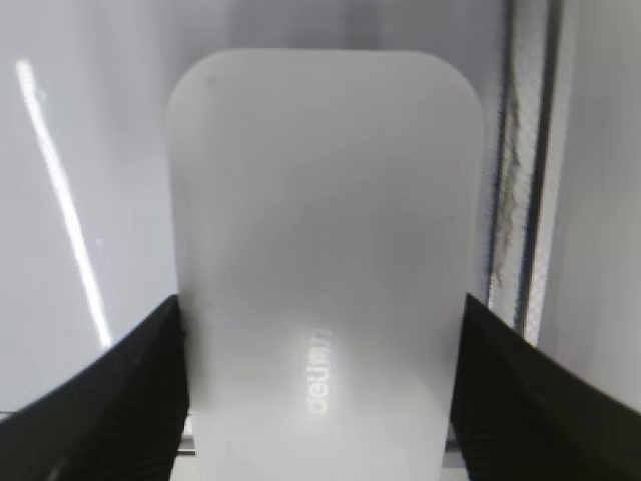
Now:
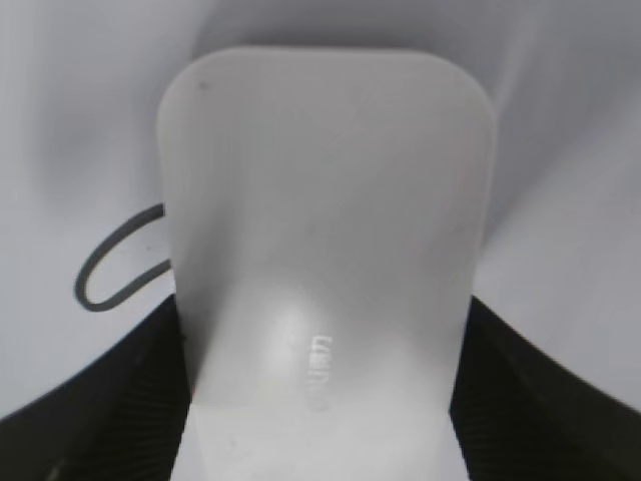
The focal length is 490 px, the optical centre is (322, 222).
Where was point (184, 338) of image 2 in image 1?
on the gripper
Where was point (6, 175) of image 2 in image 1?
out of view
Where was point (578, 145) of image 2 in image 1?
out of view
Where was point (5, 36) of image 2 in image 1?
out of view
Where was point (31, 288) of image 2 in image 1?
out of view
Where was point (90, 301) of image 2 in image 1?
out of view
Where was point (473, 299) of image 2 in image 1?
on the gripper
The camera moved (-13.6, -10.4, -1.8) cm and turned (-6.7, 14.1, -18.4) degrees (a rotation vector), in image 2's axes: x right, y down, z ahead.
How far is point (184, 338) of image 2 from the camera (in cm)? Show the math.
Same point in image 1: it moves with the camera, so can't triangulate
Estimated depth ≈ 10.6 cm
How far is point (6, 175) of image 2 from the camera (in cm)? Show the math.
Same point in image 1: out of view, so can't triangulate
Estimated depth ≈ 12.5 cm
